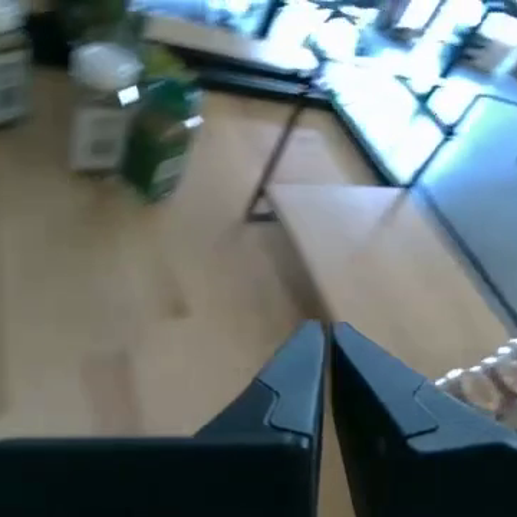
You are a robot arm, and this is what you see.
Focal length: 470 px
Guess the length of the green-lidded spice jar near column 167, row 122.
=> 105 millimetres.
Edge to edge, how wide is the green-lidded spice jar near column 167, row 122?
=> 48 millimetres.
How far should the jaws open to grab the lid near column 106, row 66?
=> 54 millimetres.
